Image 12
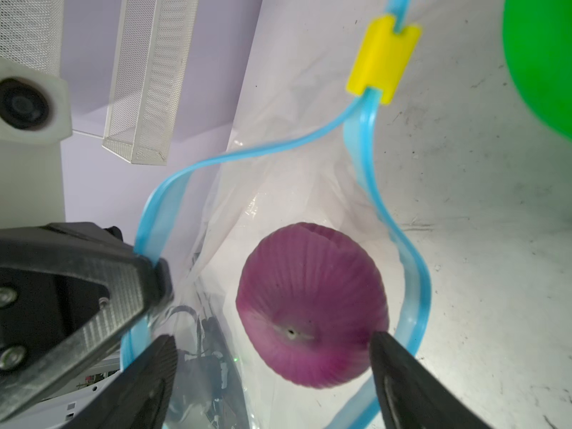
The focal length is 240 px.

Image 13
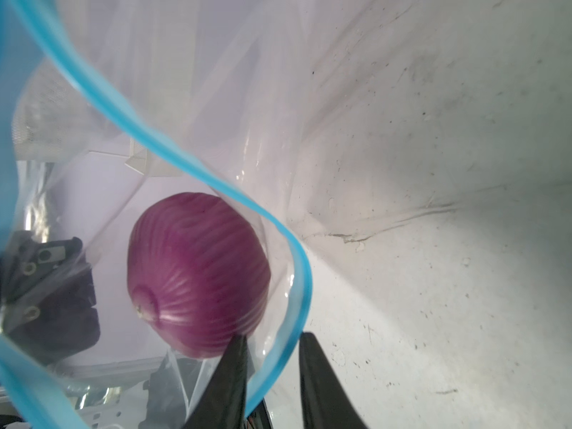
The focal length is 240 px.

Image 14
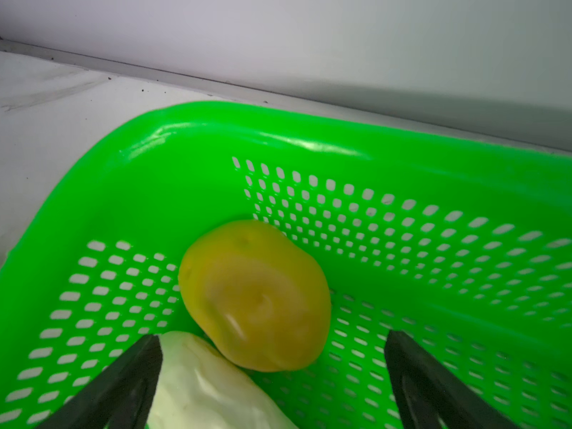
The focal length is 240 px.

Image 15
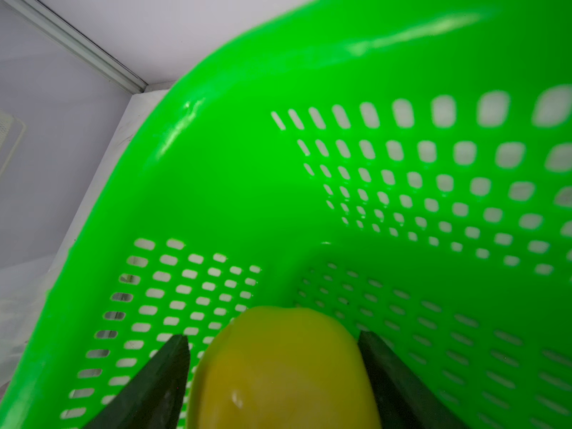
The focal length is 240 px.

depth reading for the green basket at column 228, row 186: 10 cm
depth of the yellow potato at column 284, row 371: 7 cm
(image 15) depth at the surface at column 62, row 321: 9 cm
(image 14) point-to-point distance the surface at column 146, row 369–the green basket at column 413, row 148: 12 cm
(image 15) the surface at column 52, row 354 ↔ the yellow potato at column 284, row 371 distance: 9 cm
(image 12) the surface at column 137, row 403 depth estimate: 7 cm
